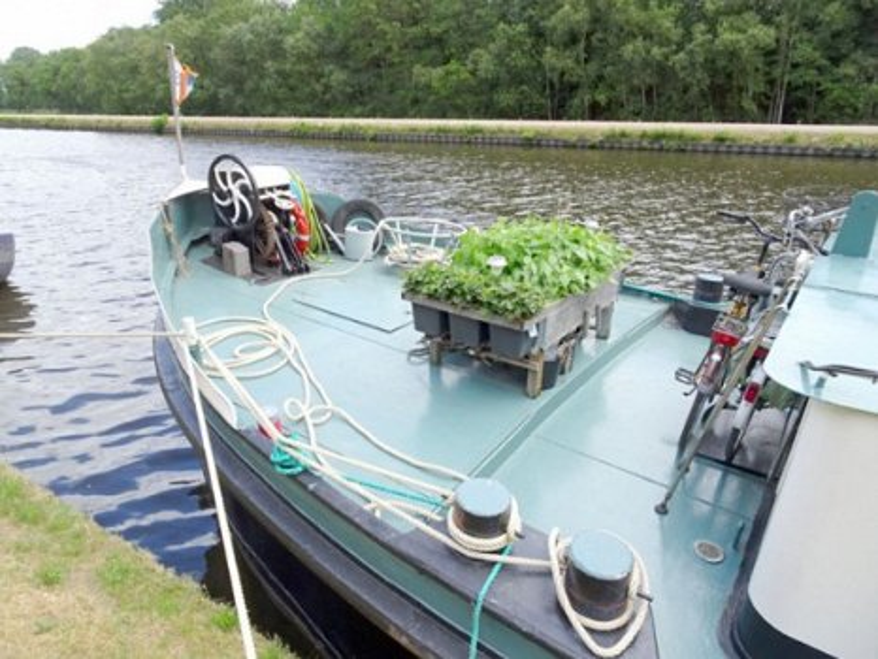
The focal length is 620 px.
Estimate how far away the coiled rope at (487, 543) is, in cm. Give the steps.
Endpoints: (446, 525), (520, 525)
Actual size ≈ 28.6 cm
Size in the image = 520 − 446 = 74 px
Distance = focal length × actual size ÷ size in the image = 620 × 28.6 ÷ 74 = 239.6 cm
